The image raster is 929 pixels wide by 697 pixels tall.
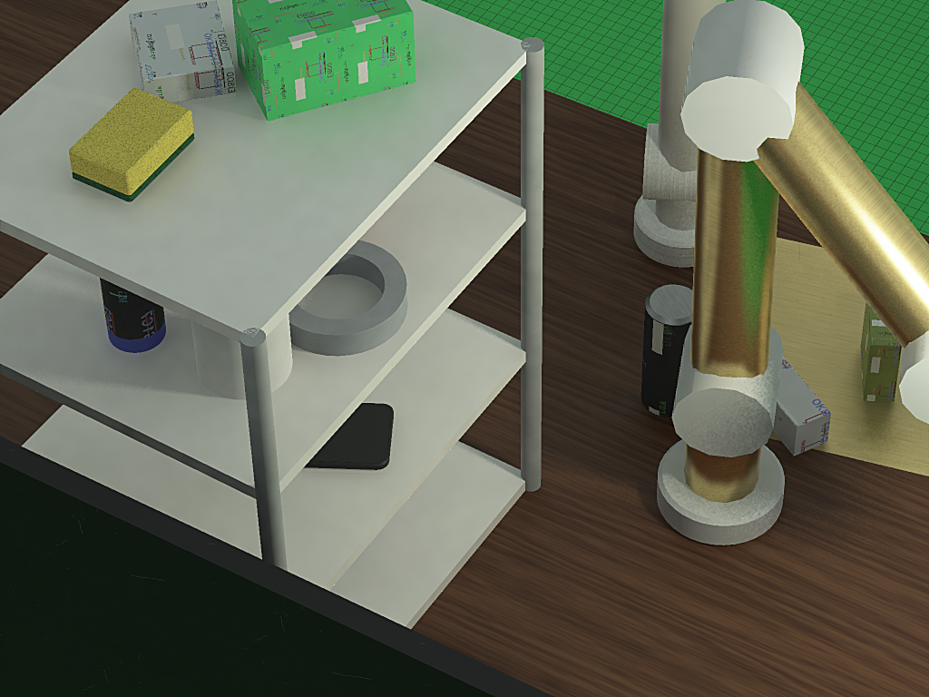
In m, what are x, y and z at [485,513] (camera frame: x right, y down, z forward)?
(0.020, 0.152, 2.638)

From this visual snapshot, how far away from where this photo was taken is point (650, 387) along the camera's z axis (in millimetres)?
2711

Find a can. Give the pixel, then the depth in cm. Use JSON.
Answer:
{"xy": [664, 346], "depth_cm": 266.1}

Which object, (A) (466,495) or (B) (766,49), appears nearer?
(B) (766,49)

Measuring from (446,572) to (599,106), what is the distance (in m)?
1.521

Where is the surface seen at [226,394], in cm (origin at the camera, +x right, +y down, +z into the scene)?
(-18.8, 3.6, 226.6)

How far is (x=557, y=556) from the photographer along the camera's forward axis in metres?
2.617

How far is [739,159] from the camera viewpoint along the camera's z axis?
7.520ft

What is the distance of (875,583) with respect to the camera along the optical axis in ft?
8.500

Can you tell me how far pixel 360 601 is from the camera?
2568mm

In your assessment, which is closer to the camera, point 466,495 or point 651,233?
point 466,495

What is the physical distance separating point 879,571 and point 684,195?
445mm

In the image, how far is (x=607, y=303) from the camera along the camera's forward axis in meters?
2.843

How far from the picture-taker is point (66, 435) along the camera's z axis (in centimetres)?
247.8

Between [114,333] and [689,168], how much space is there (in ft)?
2.381

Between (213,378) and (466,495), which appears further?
(466,495)

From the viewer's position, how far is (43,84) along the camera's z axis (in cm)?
227.0

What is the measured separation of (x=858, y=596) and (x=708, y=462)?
18.1cm
